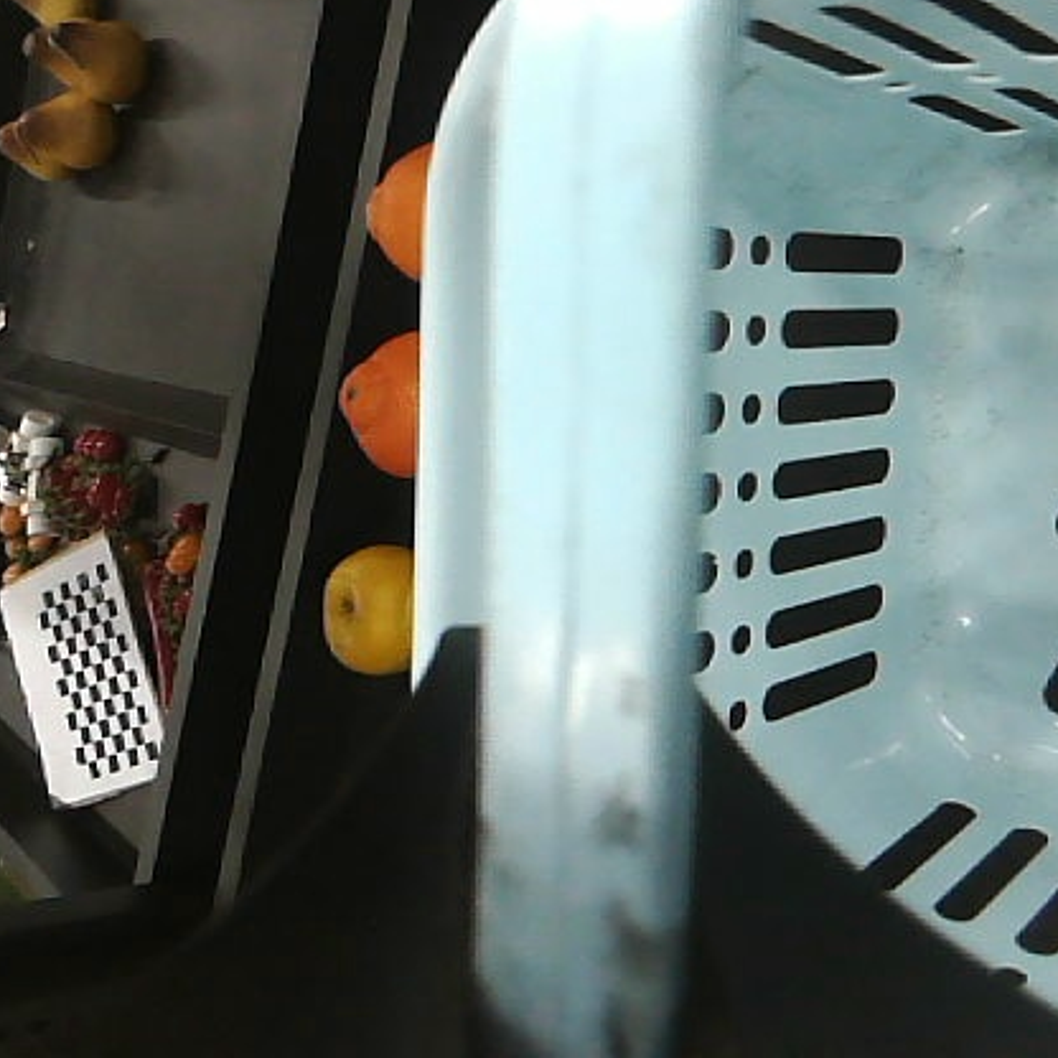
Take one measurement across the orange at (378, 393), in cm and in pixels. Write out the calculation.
Real size ≈ 7.1 cm
Opposite edges: (378, 349), (378, 466)
Size in the image = 466 - 349 = 117 px
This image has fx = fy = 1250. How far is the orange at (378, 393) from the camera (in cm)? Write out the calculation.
Depth = focal length · real size / size in the image = 1250 · 7.1 / 117 = 75.9 cm
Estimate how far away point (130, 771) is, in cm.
104.3
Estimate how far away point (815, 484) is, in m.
0.289
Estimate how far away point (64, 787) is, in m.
1.110
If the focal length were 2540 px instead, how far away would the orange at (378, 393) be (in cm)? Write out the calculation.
Depth = focal length · real size / size in the image = 2540 · 7.1 / 117 = 154.1 cm
